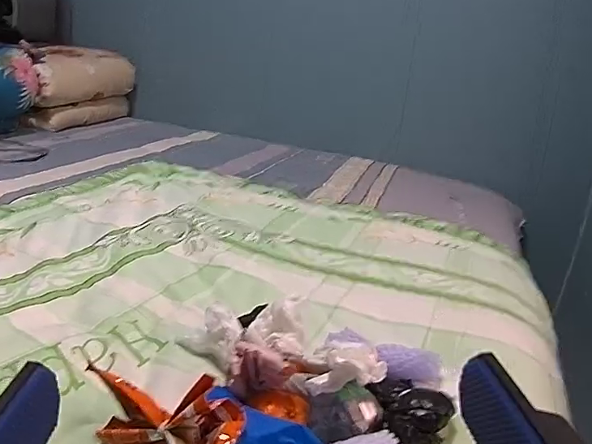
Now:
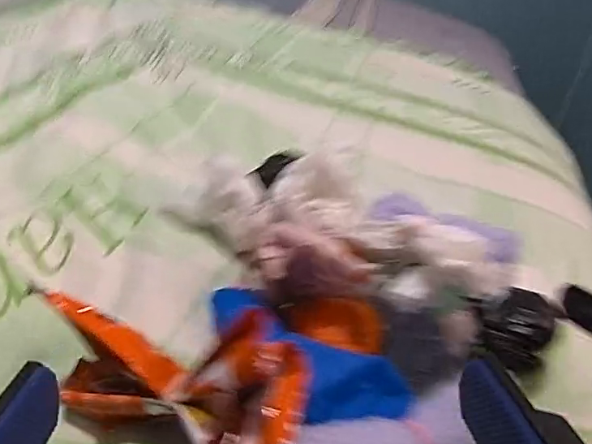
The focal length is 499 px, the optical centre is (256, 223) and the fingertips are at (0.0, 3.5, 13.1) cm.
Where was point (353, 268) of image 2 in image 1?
[282, 366]
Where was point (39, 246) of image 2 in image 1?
[93, 358]
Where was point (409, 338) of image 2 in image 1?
[326, 415]
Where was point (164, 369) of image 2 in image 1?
[162, 415]
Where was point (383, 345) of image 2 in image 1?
[307, 420]
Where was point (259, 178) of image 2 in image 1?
[244, 320]
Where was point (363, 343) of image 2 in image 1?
[294, 418]
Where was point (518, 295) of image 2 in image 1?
[417, 391]
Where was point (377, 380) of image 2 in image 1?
[299, 438]
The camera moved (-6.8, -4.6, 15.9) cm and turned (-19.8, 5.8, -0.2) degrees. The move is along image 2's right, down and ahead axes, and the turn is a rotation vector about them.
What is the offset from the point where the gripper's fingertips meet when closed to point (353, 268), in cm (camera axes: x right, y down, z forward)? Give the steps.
Match in image 1: (282, 366)
Lens distortion: small
With the camera's turn undone = (282, 366) rotated by (19.8, -5.8, 0.2) degrees = (231, 190)
Shift in x = 231 − 353 = -122 px
Pixels from centre = 231 − 256 = -25 px
Depth = (focal length × move right − pixels from centre × move ahead) ÷ shift = (499 × (-6.8) − (-25) × 15.9) ÷ (-122) = (-3393.2 − (-397.5)) ÷ (-122) = -2995.7 ÷ (-122) = 24.6 cm
Right of the camera = (x − centre x) × depth ÷ focal length = (353 − 256) × 24.6 ÷ 499 = 4.8 cm
Down from the camera = (y − centre y) × depth ÷ focal length = (268 − 223) × 24.6 ÷ 499 = 2.2 cm
From the fingertips = (right, down, depth) − fingertips = (4.8, 2.2, 24.6) − (0.0, 3.5, 13.1) = (4.8, -1.3, 11.5) cm
Is that point where the fingertips would close? no
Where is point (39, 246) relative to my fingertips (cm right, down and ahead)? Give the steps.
Match in image 1: (93, 358)
Lens distortion: too large to triangulate
Depth ≈ 32.4 cm
Right of the camera ≈ -15.1 cm
Down from the camera ≈ 1.6 cm
From the fingertips = (right, down, depth) − fingertips = (-15.1, 1.6, 32.4) − (0.0, 3.5, 13.1) = (-15.1, -1.9, 19.3) cm
Is that point where the fingertips would close? no
